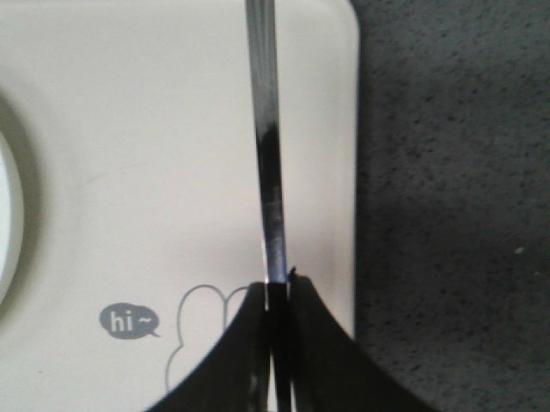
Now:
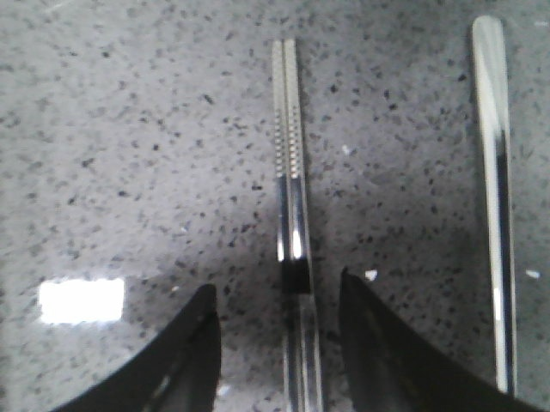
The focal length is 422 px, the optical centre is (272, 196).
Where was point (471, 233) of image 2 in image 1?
out of view
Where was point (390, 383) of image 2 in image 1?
on the gripper
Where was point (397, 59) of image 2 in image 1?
out of view
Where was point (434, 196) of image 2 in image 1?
out of view
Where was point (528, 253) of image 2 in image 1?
out of view
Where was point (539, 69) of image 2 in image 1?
out of view
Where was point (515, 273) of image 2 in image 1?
out of view
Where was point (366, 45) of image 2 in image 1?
out of view
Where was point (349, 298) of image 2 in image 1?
on the gripper
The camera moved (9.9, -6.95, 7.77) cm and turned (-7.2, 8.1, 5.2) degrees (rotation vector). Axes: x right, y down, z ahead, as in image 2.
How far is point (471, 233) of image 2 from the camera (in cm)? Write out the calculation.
Match in image 1: out of view, so can't triangulate
Estimated depth ≈ 12.8 cm
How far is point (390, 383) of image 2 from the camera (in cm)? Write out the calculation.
Match in image 1: it moves with the camera, so can't triangulate
Estimated depth ≈ 7.2 cm
